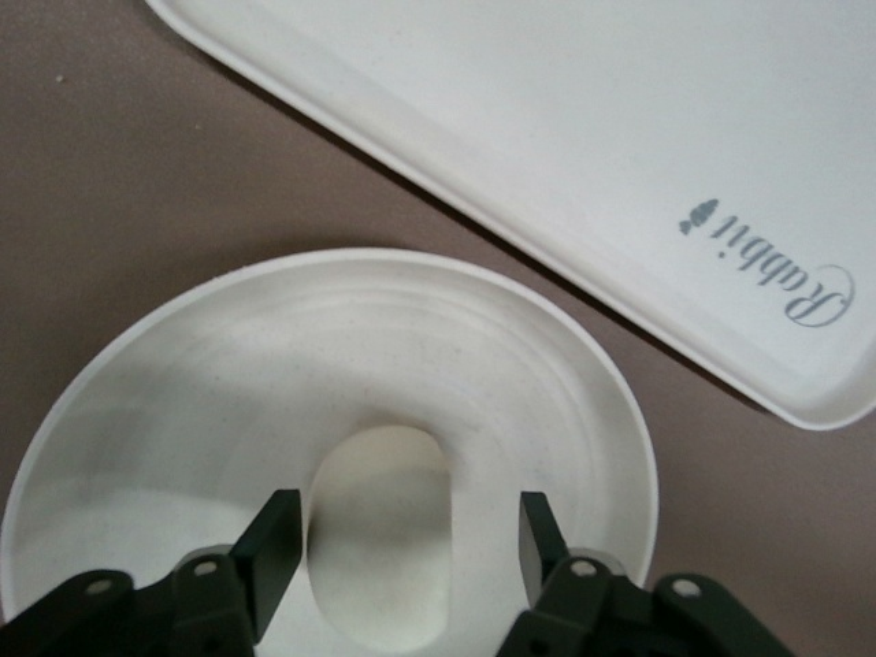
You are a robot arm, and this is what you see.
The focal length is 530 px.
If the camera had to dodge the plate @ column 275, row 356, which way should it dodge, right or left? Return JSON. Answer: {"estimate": "right"}
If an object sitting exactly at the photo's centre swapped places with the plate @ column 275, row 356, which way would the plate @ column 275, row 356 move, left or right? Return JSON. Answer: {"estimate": "right"}
